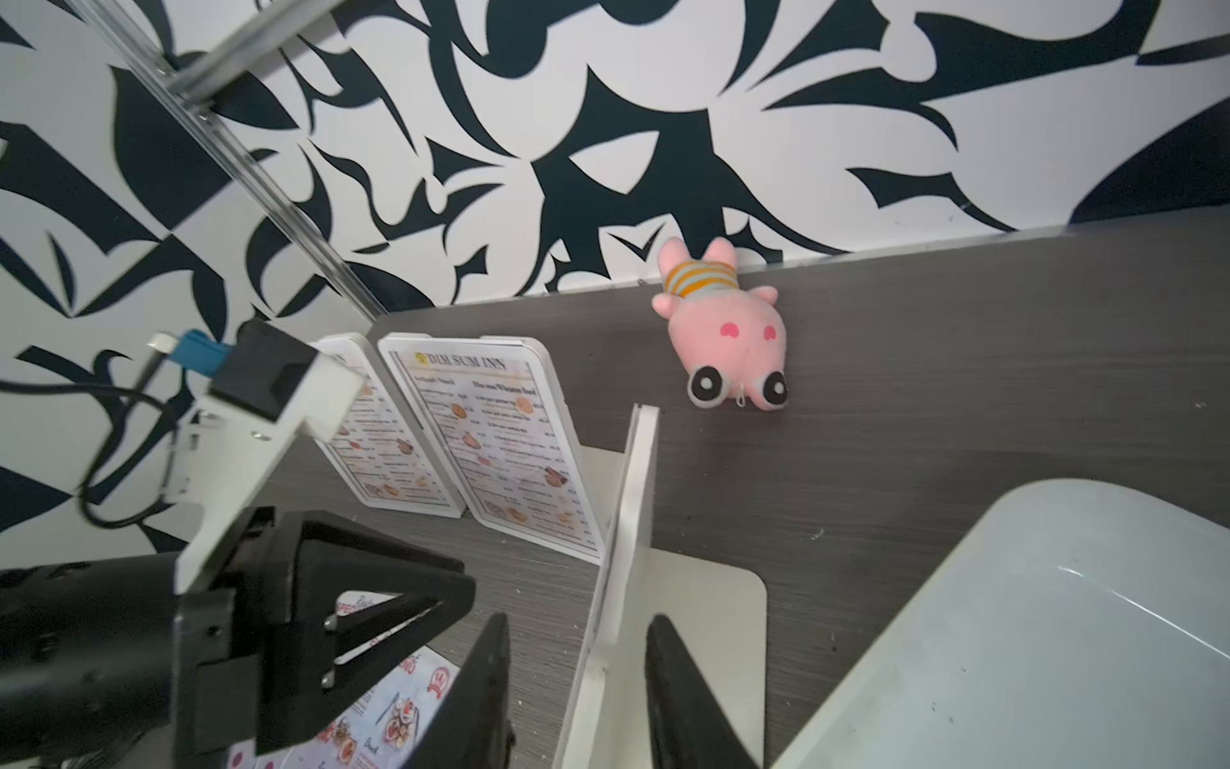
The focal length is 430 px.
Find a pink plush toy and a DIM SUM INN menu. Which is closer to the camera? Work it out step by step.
Pink plush toy: at (728, 332), depth: about 38.7 cm
DIM SUM INN menu: at (484, 386), depth: about 31.2 cm
Depths: 31.2 < 38.7
Answer: DIM SUM INN menu
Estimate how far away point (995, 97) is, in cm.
38.9
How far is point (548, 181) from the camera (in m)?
0.58
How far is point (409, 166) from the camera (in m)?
0.63
